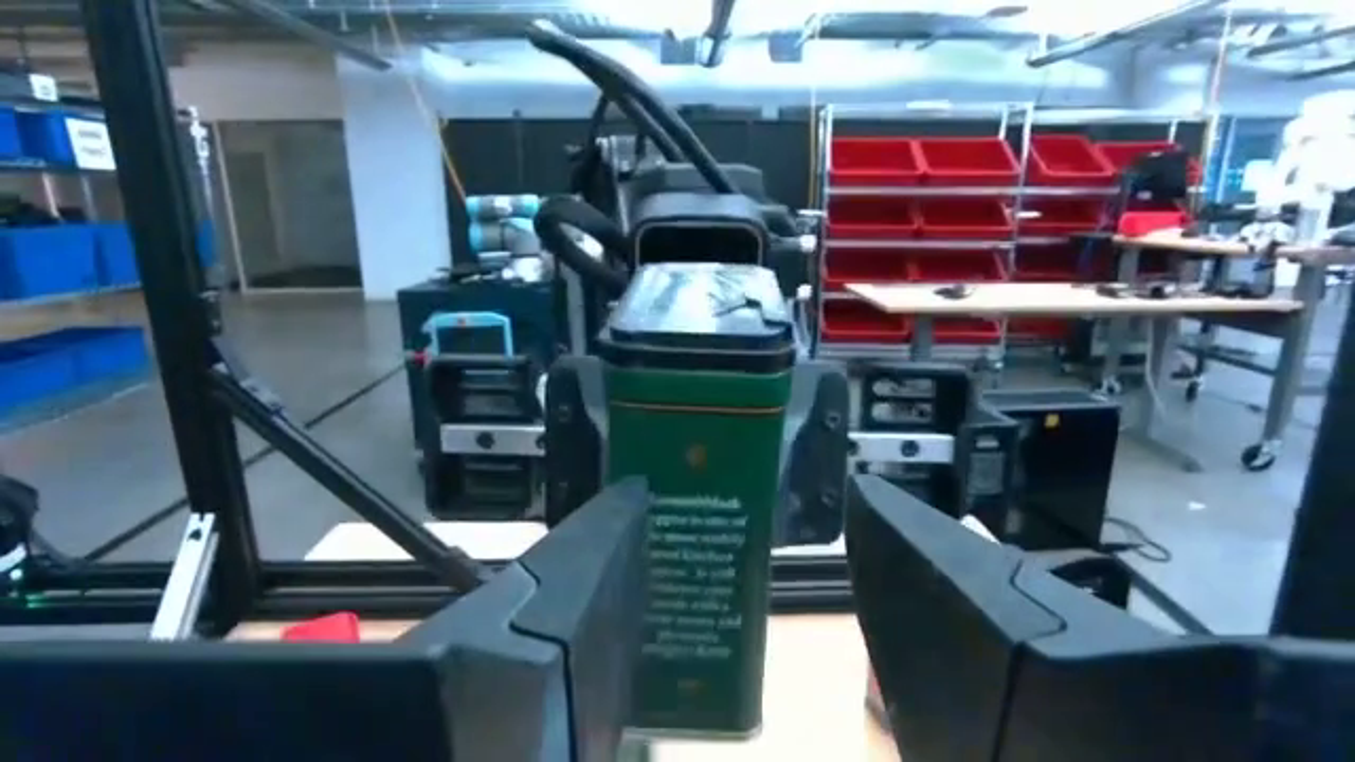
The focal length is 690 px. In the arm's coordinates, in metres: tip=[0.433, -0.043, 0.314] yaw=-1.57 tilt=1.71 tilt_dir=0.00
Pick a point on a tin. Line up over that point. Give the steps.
Tin: at (701, 487)
Where the gripper would land: (749, 534)
Error right in the image ~ -0.007 m
Error up in the image ~ 0.001 m
Image right, in the arm's axes = (cos(yaw), sin(yaw)) = (cos(-1.57), sin(-1.57)) = (0.001, -1.000)
Image up, in the arm's axes = (-sin(yaw), cos(yaw)) = (1.000, 0.001)
Move = error right * image right + error up * image up = -0.007 * (0.001, -1.000) + 0.001 * (1.000, 0.001) = (0.001, 0.007) m
Goal = tip + move = (0.433, -0.043) + (0.001, 0.007) = (0.434, -0.036) m
Distance to move = sqrt(0.001**2 + 0.007**2) = 0.007 m
Already lined up (within 0.02 m)? 0.007 < 0.02, so yes
